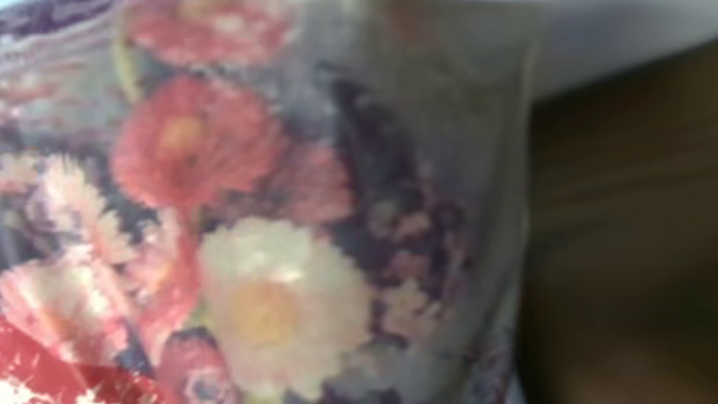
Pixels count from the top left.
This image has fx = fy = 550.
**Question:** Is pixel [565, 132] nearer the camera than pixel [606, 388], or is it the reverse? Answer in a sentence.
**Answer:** Of pixel [565, 132] and pixel [606, 388], the one in front from the camera's view is pixel [606, 388].

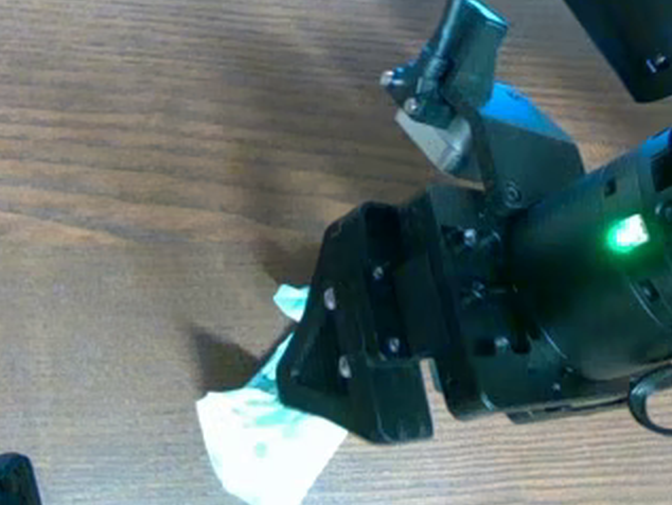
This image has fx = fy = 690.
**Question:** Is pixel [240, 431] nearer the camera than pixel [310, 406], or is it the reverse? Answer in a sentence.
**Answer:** Of pixel [240, 431] and pixel [310, 406], the one in front from the camera's view is pixel [310, 406].

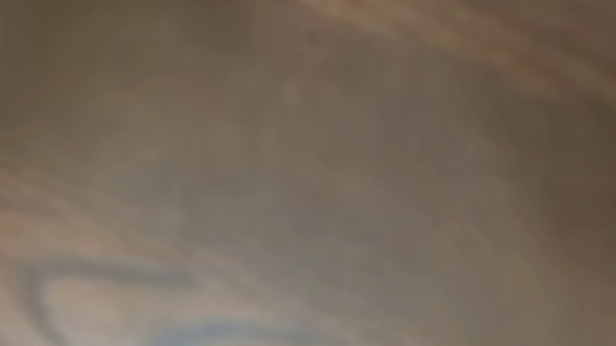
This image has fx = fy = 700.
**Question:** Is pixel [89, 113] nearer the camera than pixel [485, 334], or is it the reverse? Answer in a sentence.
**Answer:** Of pixel [89, 113] and pixel [485, 334], the one in front from the camera's view is pixel [485, 334].

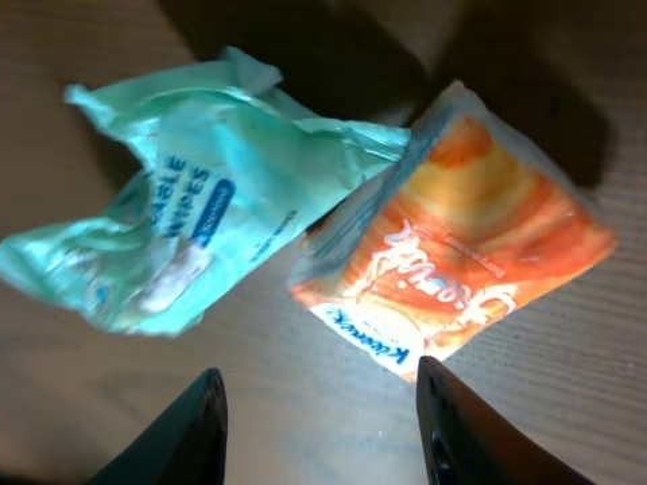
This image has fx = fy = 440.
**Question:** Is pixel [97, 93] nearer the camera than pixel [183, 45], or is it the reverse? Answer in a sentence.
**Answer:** Of pixel [97, 93] and pixel [183, 45], the one in front from the camera's view is pixel [97, 93].

